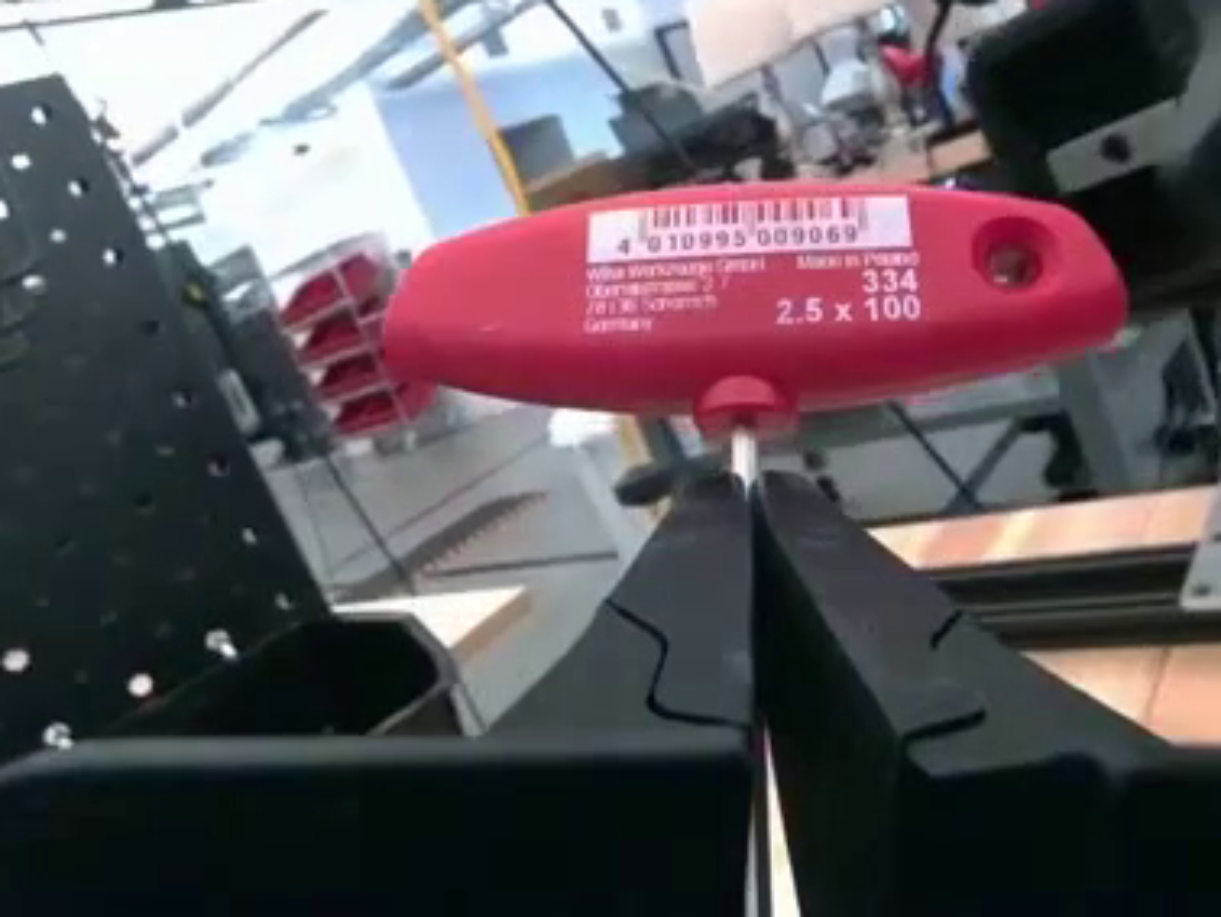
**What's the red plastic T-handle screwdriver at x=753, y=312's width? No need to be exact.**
3 centimeters

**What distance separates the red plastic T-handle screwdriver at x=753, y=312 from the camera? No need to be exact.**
11 centimeters

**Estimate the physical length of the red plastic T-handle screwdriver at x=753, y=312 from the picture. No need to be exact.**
8 centimeters

